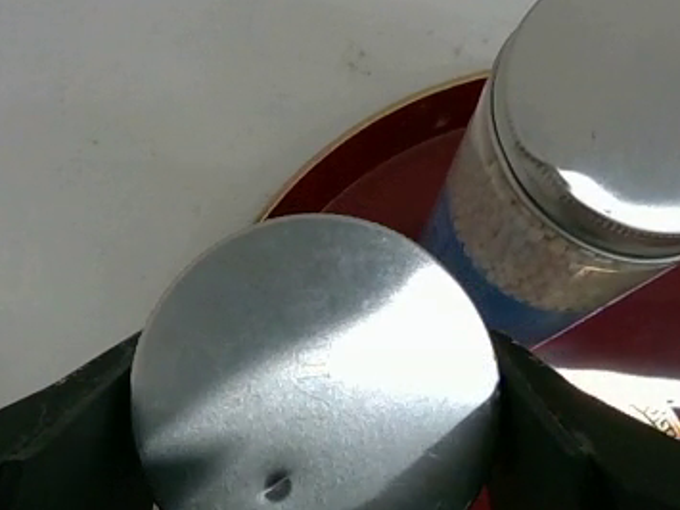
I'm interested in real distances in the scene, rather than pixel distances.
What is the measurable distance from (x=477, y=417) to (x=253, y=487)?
3.6cm

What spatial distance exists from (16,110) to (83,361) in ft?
0.348

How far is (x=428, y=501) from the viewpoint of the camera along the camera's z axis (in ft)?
0.369

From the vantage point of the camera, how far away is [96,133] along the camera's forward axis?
0.975 feet

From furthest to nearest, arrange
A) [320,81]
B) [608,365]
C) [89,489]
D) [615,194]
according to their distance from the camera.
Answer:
1. [320,81]
2. [608,365]
3. [615,194]
4. [89,489]

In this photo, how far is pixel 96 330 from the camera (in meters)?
0.276

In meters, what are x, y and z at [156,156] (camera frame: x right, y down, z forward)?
(-0.072, -0.039, 0.295)

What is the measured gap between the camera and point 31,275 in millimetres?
281

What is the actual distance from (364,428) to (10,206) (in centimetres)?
22.2

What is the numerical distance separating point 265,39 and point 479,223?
6.84 inches

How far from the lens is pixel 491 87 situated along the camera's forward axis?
0.482 ft

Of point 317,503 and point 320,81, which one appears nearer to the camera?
point 317,503

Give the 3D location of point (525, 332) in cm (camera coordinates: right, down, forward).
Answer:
(5.3, 2.2, 21.4)

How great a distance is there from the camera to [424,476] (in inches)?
4.45

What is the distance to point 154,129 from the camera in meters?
0.299

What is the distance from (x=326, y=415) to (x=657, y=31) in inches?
3.81

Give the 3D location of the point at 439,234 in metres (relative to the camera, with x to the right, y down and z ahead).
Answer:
(0.028, -0.006, 0.213)

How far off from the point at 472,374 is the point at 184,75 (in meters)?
0.226

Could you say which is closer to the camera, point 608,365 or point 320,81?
point 608,365

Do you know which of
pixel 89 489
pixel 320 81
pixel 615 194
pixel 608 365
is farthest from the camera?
pixel 320 81

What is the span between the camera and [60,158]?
294 millimetres

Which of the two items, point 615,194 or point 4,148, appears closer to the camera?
point 615,194

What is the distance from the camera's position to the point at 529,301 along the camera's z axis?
0.607 ft
